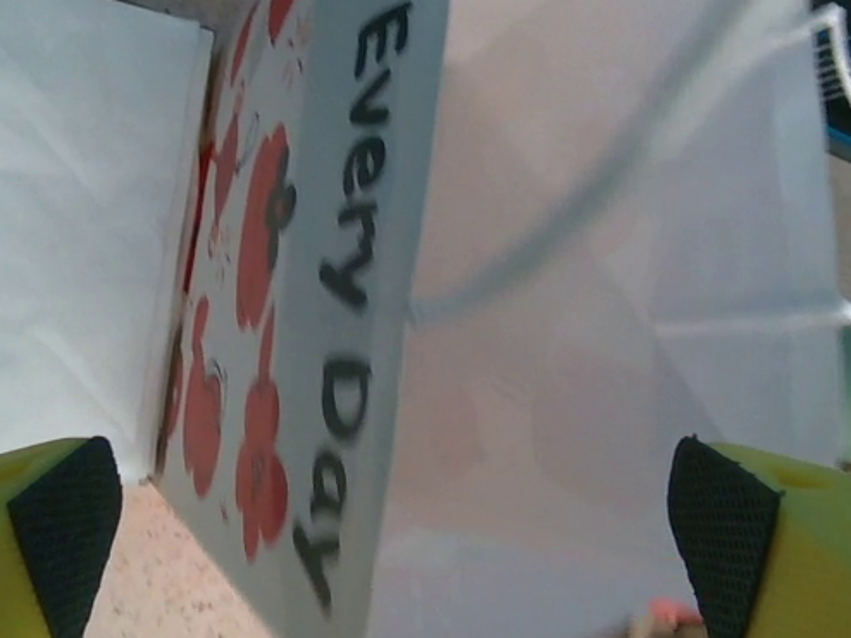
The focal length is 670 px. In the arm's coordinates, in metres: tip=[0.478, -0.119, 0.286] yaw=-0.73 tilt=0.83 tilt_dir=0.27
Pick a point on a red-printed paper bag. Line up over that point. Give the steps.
Red-printed paper bag: pixel (326, 87)
Spot straight below the gripper: (293, 446)
Error right in the picture ≈ 0.008 m
Error up in the picture ≈ 0.076 m
Picture right, in the arm's axes = (cos(yaw), sin(yaw)) = (cos(-0.73), sin(-0.73)) = (0.745, -0.667)
Picture up, in the arm's axes = (-sin(yaw), cos(yaw)) = (0.667, 0.745)
Move = error right × picture right + error up × picture up = 0.008 × (0.745, -0.667) + 0.076 × (0.667, 0.745) = (0.057, 0.051) m
New position = tip + move = (0.478, -0.119) + (0.057, 0.051) = (0.535, -0.068) m
Length of the move = √(0.057² + 0.051²) = 0.076 m
Lined up before the move (within 0.02 m)? 0.076 ≥ 0.02, so no
